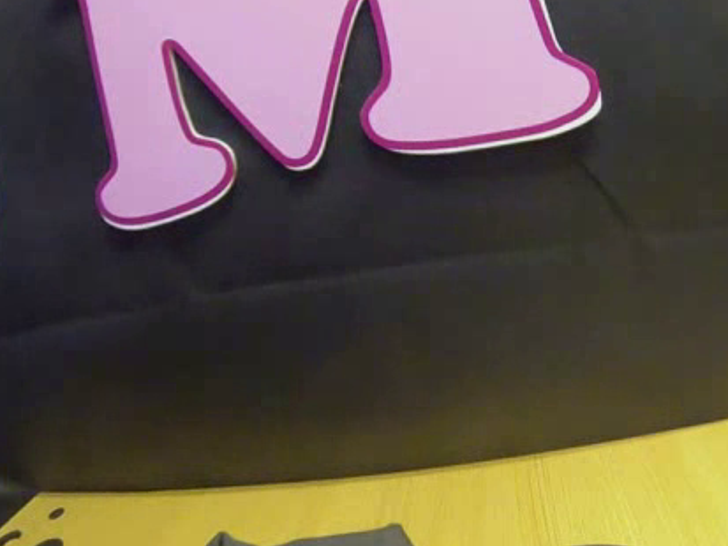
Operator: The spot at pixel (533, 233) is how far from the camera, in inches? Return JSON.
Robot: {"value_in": 14.8}
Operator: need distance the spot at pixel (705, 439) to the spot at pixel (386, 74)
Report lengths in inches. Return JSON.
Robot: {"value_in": 17.3}
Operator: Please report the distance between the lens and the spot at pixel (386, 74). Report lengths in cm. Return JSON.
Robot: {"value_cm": 34.0}
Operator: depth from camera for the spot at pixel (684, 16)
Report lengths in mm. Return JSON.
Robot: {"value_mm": 291}
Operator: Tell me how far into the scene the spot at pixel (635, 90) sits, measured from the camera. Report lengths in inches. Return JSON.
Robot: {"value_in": 12.6}
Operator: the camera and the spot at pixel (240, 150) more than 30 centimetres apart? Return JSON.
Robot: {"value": true}
